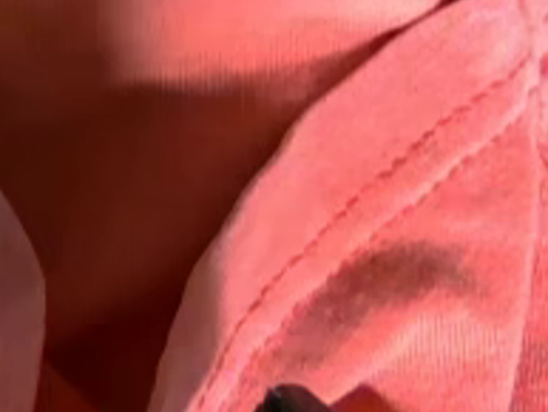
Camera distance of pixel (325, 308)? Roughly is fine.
Around 5 in.

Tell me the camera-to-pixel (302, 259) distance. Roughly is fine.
Around 5 in.

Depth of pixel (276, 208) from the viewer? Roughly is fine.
Around 5 in.

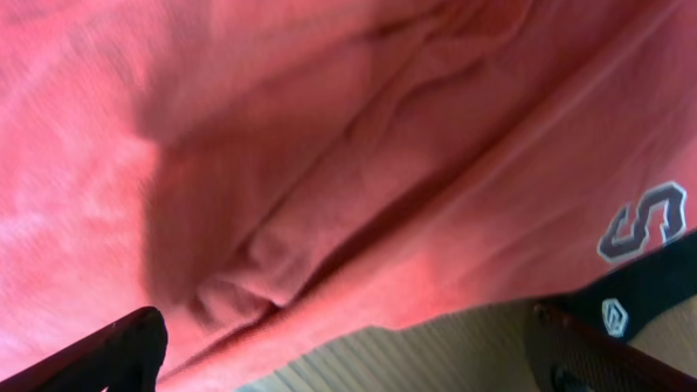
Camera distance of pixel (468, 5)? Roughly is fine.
Around 5 in.

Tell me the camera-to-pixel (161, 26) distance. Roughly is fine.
Around 4 in.

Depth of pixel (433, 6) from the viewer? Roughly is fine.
Around 5 in.

